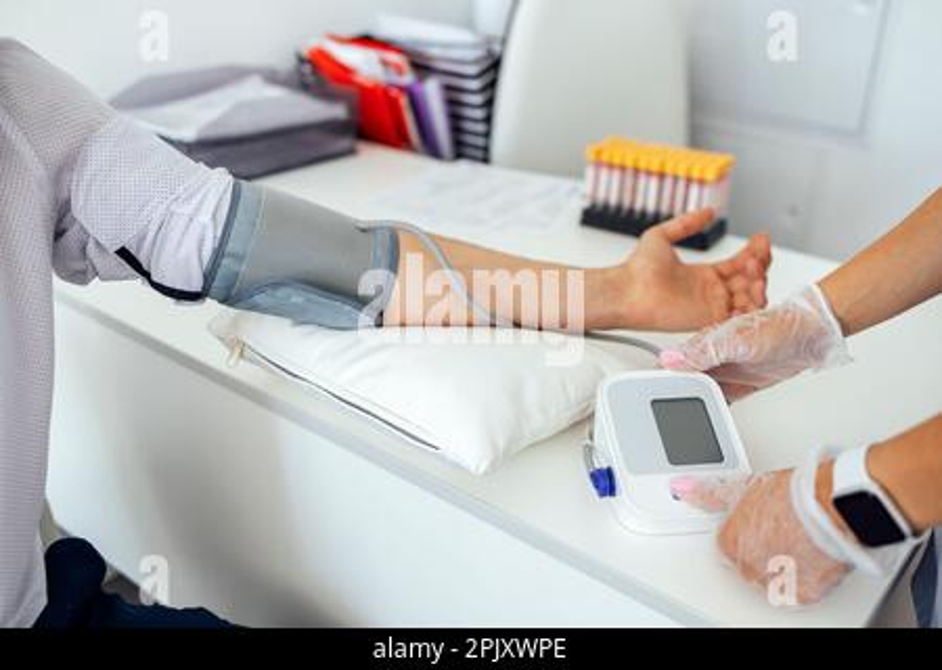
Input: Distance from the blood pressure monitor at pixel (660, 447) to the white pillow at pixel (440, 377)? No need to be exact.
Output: 17 cm
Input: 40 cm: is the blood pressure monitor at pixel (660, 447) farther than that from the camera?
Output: Yes
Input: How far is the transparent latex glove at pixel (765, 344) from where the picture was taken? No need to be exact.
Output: 103 cm
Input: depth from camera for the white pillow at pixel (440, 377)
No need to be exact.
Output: 98 cm
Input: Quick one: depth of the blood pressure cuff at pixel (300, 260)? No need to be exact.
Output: 105 cm
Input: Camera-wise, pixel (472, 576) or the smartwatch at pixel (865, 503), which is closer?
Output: The smartwatch at pixel (865, 503)
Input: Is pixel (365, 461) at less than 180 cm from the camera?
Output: Yes
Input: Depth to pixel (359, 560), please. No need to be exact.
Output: 107 cm
